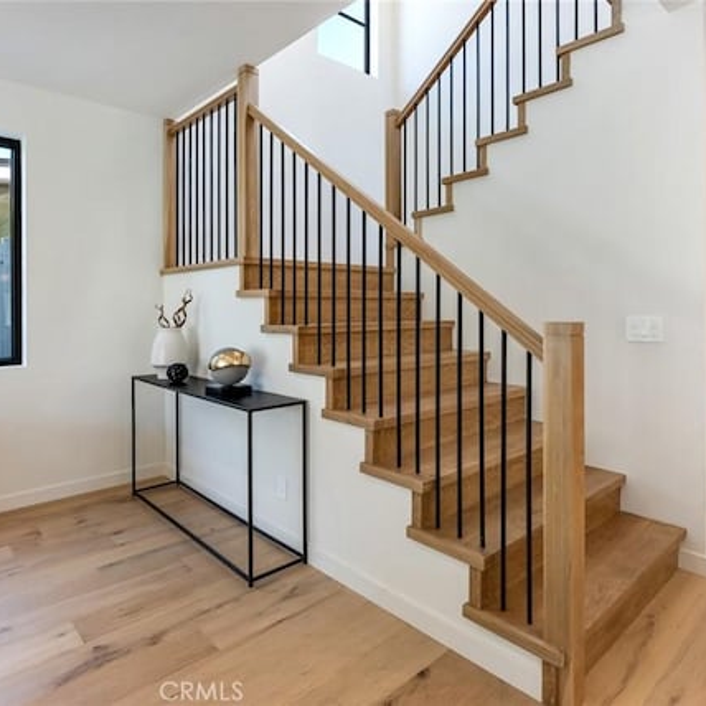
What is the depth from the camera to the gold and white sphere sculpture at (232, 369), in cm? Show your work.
Edge pixels: (207, 366), (251, 366)
True span across the view: about 21.2 cm
Span in the image = 251 - 207 = 44 px
Focal length: about 540 px
Distance from the camera = focal length * true span / span in the image = 540 * 21.2 / 44 = 260.2 cm
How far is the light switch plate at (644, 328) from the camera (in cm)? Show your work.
Edge pixels: (625, 328), (663, 328)
True span across the view: about 18.0 cm
Span in the image = 663 - 625 = 38 px
Distance from the camera = focal length * true span / span in the image = 540 * 18.0 / 38 = 255.8 cm
